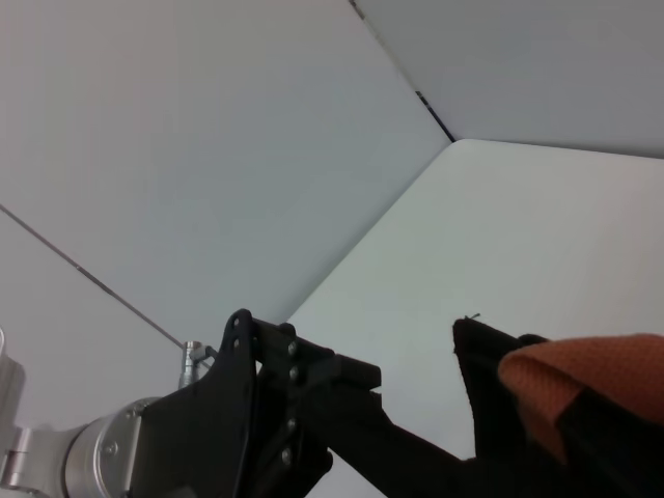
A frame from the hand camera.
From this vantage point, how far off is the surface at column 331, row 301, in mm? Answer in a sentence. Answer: From where the picture was taken, the surface at column 331, row 301 is about 698 mm away.
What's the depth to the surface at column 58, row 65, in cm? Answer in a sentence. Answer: Relative to the camera, the surface at column 58, row 65 sits at a depth of 58.9 cm.
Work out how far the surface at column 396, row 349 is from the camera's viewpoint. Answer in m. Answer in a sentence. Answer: The range from the camera to the surface at column 396, row 349 is 0.565 m.
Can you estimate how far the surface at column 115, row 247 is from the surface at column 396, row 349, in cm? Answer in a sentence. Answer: Between the surface at column 396, row 349 and the surface at column 115, row 247, the distance is 31.0 cm.
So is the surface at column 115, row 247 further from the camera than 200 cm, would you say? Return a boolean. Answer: False
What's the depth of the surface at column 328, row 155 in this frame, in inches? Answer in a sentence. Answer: The surface at column 328, row 155 lies at roughly 28.5 in from the camera.
